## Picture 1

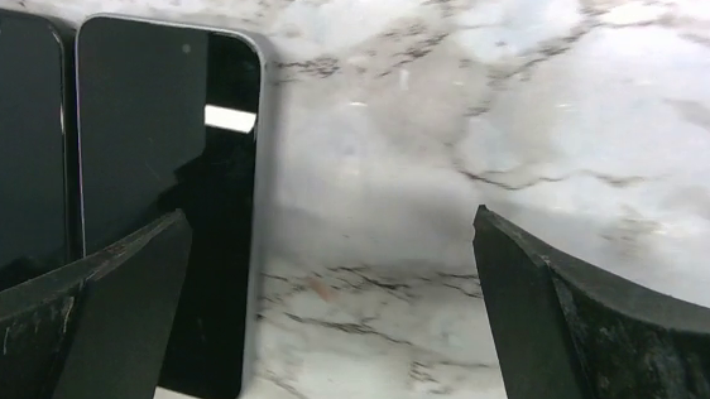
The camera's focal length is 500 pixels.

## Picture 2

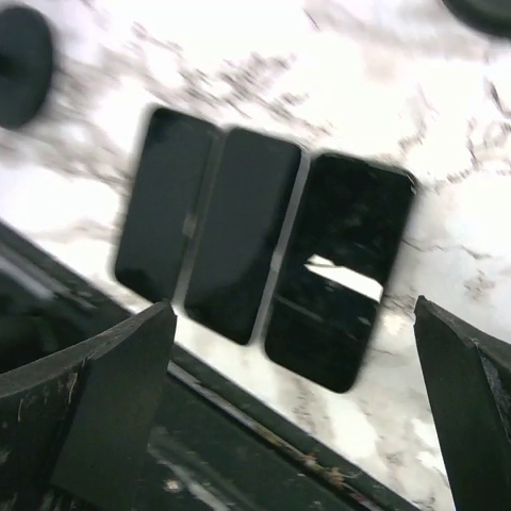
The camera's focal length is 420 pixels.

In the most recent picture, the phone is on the right.
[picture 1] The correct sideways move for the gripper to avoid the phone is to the right.
